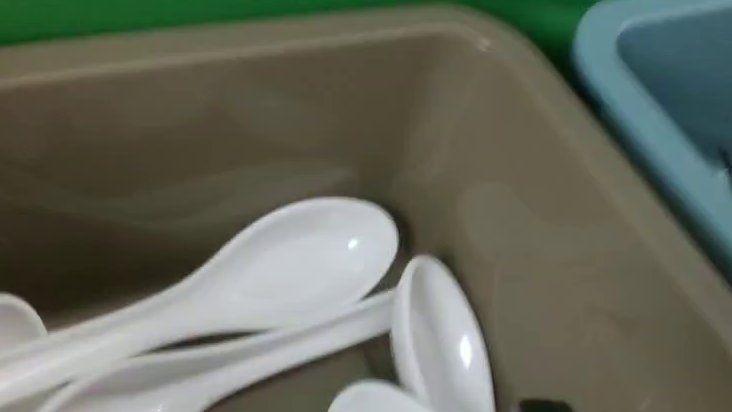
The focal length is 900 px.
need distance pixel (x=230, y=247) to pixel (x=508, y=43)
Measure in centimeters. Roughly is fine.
Roughly 11 centimeters.

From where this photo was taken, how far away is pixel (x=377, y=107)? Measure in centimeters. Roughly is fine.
Roughly 30 centimeters.

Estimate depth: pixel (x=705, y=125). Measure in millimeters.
Roughly 392 millimeters.

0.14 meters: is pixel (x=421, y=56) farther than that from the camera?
Yes.

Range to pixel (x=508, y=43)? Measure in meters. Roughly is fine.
Roughly 0.28 meters.

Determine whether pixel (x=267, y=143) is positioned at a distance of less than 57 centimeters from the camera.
Yes.

